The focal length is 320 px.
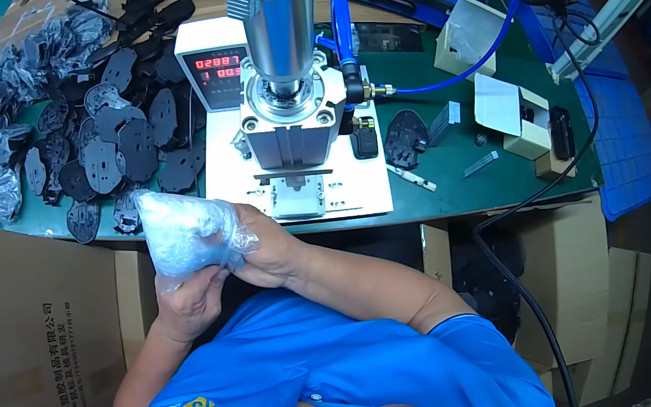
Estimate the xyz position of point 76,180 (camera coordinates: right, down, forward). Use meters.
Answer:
(-0.480, -0.031, 0.471)

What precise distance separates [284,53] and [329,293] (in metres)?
0.301

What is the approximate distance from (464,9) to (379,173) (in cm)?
37.7

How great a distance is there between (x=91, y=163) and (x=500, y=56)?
0.942 metres

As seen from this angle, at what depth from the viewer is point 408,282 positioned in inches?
15.98

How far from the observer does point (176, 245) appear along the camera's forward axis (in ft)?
0.911

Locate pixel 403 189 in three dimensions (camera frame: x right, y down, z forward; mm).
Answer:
(136, -23, 540)

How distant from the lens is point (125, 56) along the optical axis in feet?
1.615

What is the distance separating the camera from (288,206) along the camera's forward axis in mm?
473

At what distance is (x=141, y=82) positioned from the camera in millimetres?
518

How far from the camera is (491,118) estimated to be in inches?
20.29

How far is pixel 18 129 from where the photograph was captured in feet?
1.592

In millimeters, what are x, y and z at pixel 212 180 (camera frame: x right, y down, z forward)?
(-188, -36, 502)

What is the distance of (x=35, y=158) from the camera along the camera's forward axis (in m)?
0.481

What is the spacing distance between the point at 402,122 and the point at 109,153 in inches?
21.80

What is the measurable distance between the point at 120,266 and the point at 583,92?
1.337 meters

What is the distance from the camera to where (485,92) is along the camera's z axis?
530 millimetres

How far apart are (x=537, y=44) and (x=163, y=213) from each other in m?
0.987
